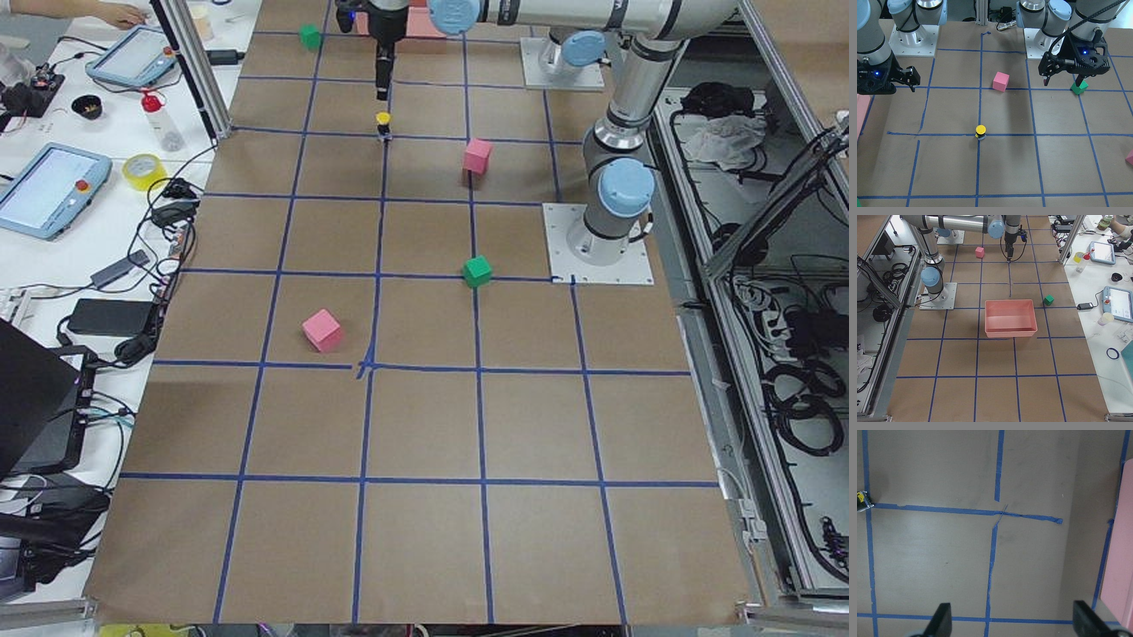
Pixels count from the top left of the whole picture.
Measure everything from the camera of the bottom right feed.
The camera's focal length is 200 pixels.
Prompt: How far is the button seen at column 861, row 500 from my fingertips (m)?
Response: Roughly 0.326m.

